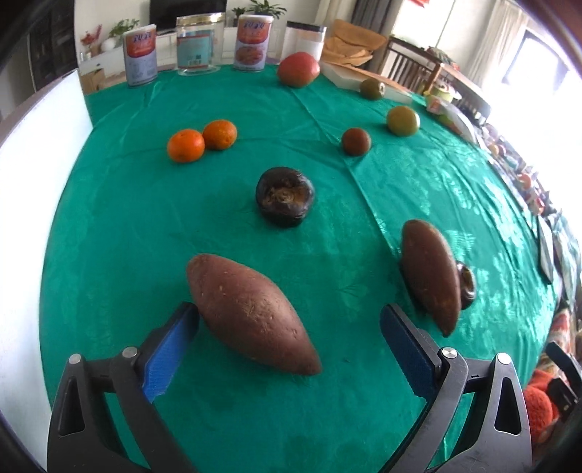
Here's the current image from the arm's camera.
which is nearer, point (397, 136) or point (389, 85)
Point (397, 136)
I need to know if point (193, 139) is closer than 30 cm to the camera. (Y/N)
Y
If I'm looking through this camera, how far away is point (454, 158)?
About 30.8 cm
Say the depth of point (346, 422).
About 9.8 cm
